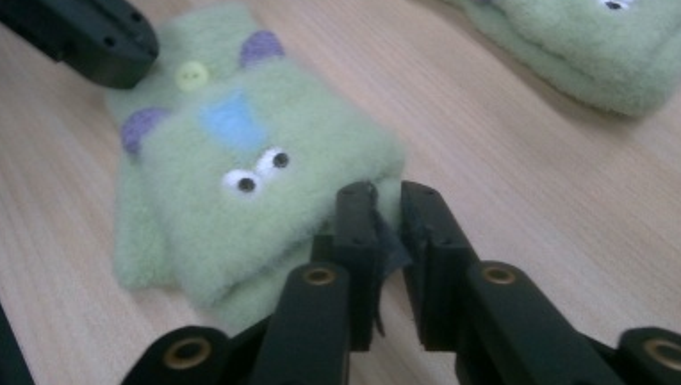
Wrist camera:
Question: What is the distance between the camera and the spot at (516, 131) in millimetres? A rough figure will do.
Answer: 132 millimetres.

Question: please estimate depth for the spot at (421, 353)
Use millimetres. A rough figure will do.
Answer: 111 millimetres.

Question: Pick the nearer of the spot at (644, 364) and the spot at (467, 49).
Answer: The spot at (644, 364).

